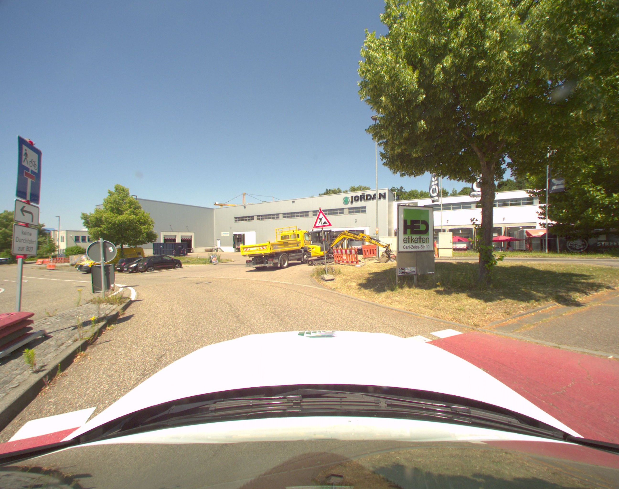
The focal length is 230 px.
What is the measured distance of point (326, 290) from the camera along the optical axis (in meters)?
8.07

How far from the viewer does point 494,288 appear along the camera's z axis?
625 cm

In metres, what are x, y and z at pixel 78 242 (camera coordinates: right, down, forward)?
(-63.08, -0.11, 62.06)

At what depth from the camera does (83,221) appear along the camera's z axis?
23.1 m

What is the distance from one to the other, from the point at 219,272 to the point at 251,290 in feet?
32.7

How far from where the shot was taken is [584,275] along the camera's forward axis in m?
7.40

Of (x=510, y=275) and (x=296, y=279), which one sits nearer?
(x=510, y=275)

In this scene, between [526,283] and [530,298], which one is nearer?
[530,298]

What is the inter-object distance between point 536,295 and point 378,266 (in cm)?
747

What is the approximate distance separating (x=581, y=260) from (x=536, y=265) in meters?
3.32

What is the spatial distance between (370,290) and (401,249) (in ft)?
5.15

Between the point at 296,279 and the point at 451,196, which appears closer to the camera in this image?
the point at 296,279

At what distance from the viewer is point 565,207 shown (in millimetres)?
13455

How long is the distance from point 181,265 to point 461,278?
24771 millimetres

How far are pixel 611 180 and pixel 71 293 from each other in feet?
88.8

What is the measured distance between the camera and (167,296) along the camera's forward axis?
7715mm

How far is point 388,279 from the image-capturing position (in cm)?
817

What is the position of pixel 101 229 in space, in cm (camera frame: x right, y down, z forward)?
(-2134, -134, 2331)

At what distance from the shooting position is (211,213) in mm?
60294

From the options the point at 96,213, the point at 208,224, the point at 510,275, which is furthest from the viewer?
the point at 208,224

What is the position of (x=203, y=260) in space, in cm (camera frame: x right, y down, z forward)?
(-1535, 233, 3234)

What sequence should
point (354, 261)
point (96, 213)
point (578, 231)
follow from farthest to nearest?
point (96, 213) > point (578, 231) > point (354, 261)

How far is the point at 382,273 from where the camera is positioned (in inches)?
393
